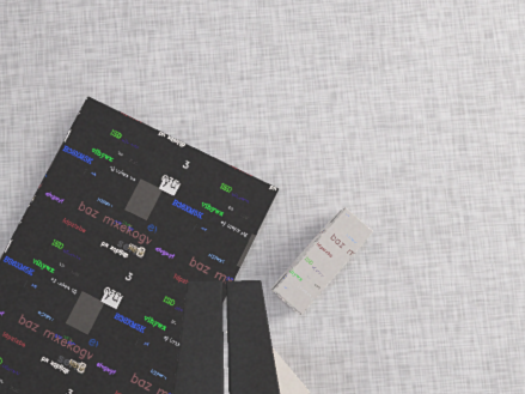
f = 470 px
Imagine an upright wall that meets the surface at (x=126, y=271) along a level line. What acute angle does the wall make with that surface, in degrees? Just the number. 90
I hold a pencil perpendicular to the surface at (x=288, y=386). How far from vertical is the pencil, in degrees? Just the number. 0
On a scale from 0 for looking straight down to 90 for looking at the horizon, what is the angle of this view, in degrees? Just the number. 10
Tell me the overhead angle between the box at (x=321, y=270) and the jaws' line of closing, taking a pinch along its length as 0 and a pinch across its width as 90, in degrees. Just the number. 47
